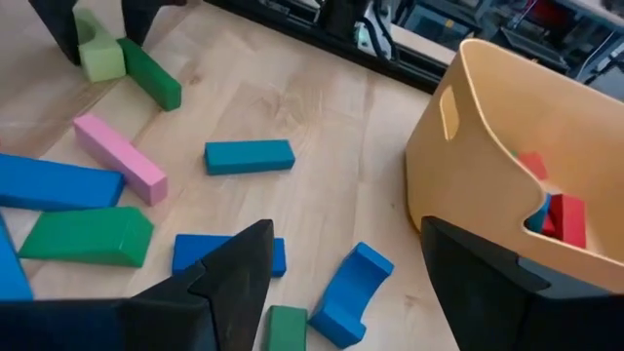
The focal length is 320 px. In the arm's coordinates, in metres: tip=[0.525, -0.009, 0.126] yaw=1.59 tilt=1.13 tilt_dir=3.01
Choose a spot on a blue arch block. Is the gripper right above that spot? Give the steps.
Blue arch block: pixel (365, 269)
Where the gripper would land: (273, 327)
Gap right in the image ≈ 0.059 m
Gap up in the image ≈ 0.042 m
Image right, in the arm's axes = (cos(yaw), sin(yaw)) = (cos(1.59), sin(1.59)) = (-0.019, 1.000)
Image up, in the arm's axes = (-sin(yaw), cos(yaw)) = (-1.000, -0.019)
Move = gap right * image right + gap up * image up = 0.059 * (-0.019, 1.000) + 0.042 * (-1.000, -0.019) = (-0.043, 0.058) m
Goal = tip + move = (0.525, -0.009) + (-0.043, 0.058) = (0.482, 0.049) m
Distance to move = sqrt((-0.043)^2 + 0.058^2) = 0.072 m
Lined up (within 0.02 m)? 0.072 >= 0.02, so no
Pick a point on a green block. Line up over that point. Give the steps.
Green block: pixel (102, 235)
Where the gripper would land: (273, 327)
Gap right in the image ≈ -0.105 m
Gap up in the image ≈ 0.036 m
Image right, in the arm's axes = (cos(yaw), sin(yaw)) = (cos(1.59), sin(1.59)) = (-0.019, 1.000)
Image up, in the arm's axes = (-sin(yaw), cos(yaw)) = (-1.000, -0.019)
Move = gap right * image right + gap up * image up = -0.105 * (-0.019, 1.000) + 0.036 * (-1.000, -0.019) = (-0.034, -0.106) m
Goal = tip + move = (0.525, -0.009) + (-0.034, -0.106) = (0.491, -0.115) m
Distance to move = sqrt((-0.034)^2 + (-0.106)^2) = 0.111 m
Already lined up (within 0.02 m)? 0.111 >= 0.02, so no
